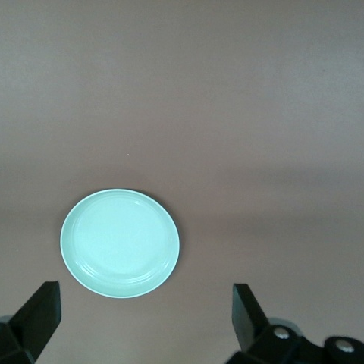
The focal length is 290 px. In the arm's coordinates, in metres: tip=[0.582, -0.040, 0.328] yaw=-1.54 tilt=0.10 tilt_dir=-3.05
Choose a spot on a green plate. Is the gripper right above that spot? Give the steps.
Green plate: pixel (120, 243)
Where the gripper would land: (158, 177)
Gap right in the picture ≈ -0.068 m
Gap up in the picture ≈ -0.115 m
Picture right, in the arm's axes = (cos(yaw), sin(yaw)) = (cos(-1.54), sin(-1.54)) = (0.031, -1.000)
Picture up, in the arm's axes = (-sin(yaw), cos(yaw)) = (1.000, 0.031)
Move = gap right · picture right + gap up · picture up = -0.068 · (0.031, -1.000) + (-0.115) · (1.000, 0.031) = (-0.117, 0.064) m
New position = tip + move = (0.582, -0.040) + (-0.117, 0.064) = (0.465, 0.024) m
Length of the move = √((-0.117)² + 0.064²) = 0.133 m
Lined up (within 0.02 m)? 0.133 ≥ 0.02, so no
